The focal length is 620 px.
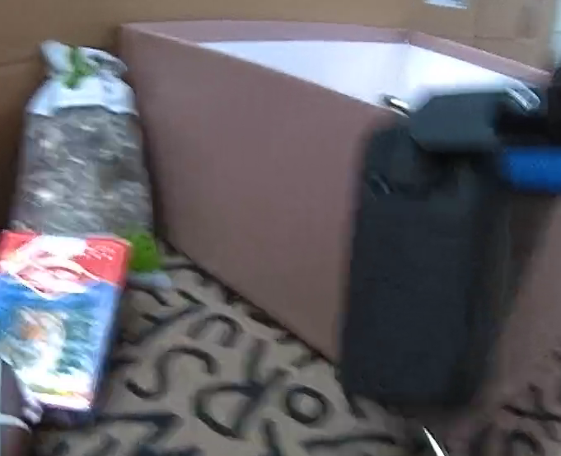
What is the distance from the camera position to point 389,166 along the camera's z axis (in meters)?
0.182

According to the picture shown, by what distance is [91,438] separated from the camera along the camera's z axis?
0.724 feet

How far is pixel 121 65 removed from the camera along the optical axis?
1.092 ft

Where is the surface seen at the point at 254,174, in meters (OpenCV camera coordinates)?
(-0.012, -0.025, 0.289)

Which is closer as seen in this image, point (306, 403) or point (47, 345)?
point (47, 345)

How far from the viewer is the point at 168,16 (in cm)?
36.9

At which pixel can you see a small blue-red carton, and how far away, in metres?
(53, 324), 0.241 metres

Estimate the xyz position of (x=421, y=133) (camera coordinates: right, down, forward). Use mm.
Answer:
(40, -27, 171)

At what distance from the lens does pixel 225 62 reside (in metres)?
0.283

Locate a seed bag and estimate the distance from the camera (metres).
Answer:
(83, 167), 0.295 metres

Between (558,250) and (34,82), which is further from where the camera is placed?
(34,82)

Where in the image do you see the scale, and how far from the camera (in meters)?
(415, 284), 0.168 meters

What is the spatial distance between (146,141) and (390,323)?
21.9 centimetres

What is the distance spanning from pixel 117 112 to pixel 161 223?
7.5 centimetres

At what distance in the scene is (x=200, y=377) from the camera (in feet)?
0.859

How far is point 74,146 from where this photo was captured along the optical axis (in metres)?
0.295

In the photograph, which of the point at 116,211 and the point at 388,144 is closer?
the point at 388,144

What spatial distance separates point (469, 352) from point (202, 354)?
146mm

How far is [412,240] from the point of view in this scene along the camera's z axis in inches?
6.72

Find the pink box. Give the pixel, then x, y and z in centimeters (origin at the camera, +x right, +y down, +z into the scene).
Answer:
[259, 158], at (-0.9, -3.2, 28.3)
